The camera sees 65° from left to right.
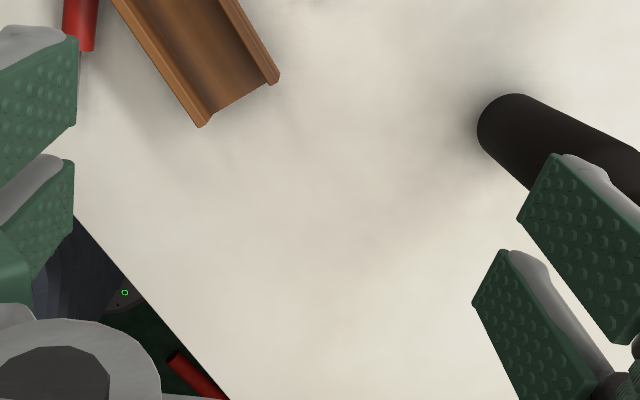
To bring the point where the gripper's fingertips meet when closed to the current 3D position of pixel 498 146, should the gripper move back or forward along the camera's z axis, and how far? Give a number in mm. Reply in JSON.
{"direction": "forward", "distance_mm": 327}

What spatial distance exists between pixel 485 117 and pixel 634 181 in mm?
190

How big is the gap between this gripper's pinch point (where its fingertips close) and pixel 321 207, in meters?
0.417

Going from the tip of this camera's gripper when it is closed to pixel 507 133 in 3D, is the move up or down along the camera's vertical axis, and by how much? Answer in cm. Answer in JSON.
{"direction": "up", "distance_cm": 5.6}

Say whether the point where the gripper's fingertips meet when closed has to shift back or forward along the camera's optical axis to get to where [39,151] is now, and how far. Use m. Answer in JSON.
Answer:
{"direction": "back", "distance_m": 0.028}

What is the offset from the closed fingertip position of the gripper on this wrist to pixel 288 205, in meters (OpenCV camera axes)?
(-0.031, 0.008, 0.415)

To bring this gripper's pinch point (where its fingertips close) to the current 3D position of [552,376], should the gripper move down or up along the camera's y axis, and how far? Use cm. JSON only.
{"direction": "down", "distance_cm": 4.1}

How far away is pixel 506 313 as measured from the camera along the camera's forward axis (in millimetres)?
131

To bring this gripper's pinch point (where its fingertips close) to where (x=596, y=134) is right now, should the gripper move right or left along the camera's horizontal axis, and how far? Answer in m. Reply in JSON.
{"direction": "right", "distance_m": 0.200}

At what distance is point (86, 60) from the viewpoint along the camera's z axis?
47.9 centimetres

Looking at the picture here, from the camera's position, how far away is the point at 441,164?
20.92 inches

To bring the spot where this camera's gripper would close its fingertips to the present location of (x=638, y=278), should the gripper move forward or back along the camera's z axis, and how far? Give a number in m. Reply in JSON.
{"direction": "back", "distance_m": 0.035}

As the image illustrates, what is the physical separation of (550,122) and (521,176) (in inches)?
1.87

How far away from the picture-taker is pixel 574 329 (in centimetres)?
11.5

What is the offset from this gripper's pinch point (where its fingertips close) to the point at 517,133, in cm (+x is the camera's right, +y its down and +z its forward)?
(16.9, -5.4, 29.7)

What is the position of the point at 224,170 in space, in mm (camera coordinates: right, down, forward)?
(-99, -31, 526)

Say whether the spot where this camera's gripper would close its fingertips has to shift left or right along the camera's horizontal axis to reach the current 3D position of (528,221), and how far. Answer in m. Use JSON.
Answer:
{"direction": "right", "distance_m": 0.057}

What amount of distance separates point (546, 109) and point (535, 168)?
0.079 metres

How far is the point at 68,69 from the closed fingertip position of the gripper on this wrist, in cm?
6.0

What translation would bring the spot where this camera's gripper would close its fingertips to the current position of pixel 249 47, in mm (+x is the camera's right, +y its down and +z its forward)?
(-55, -124, 291)
